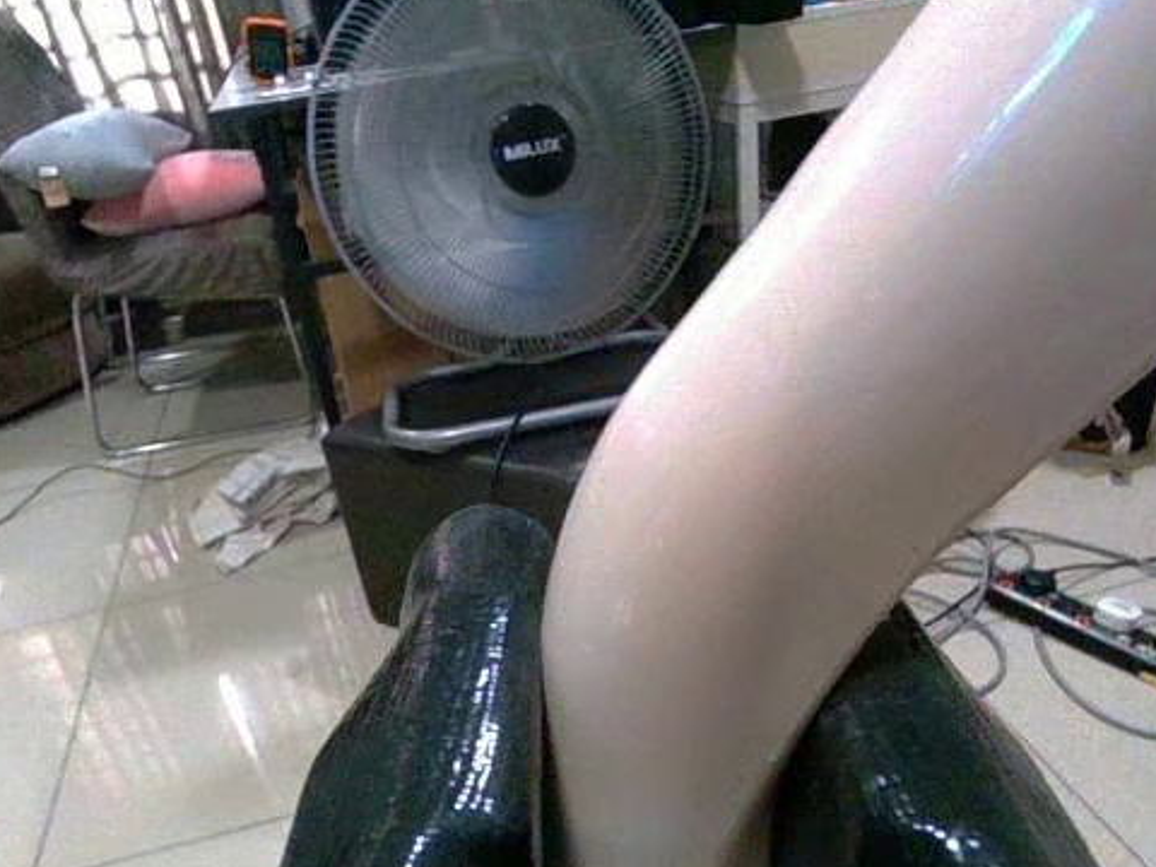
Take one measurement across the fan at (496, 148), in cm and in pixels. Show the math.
Real size ≈ 42.2 cm
Endpoints: (309, 148), (706, 148)
Size in the image = 706 − 309 = 397 px
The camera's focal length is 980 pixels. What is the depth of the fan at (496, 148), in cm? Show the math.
Depth = focal length × real size ÷ size in the image = 980 × 42.2 ÷ 397 = 104.2 cm
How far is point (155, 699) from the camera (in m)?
1.231
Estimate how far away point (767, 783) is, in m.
0.067
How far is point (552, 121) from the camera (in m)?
0.995
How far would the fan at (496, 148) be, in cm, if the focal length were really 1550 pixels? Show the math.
Depth = focal length × real size ÷ size in the image = 1550 × 42.2 ÷ 397 = 164.8 cm
